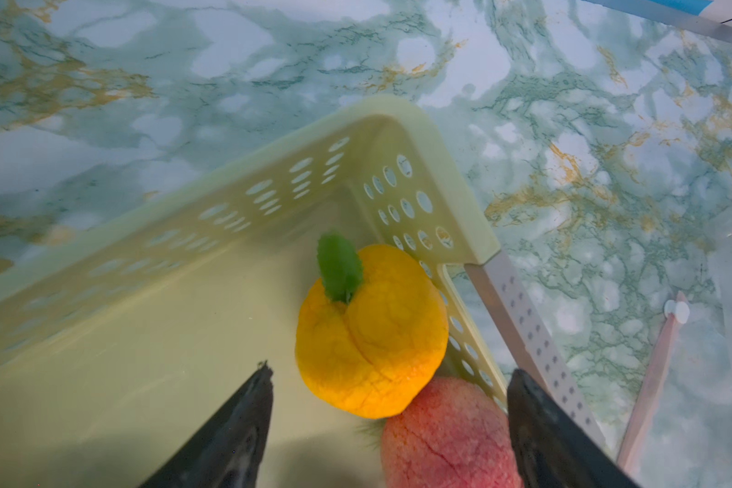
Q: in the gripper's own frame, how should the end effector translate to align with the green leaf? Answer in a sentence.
The planar move that aligns the end effector with the green leaf is 0.7 in left and 0.6 in up.
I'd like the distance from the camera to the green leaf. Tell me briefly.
The green leaf sits 4.8 in from the camera.
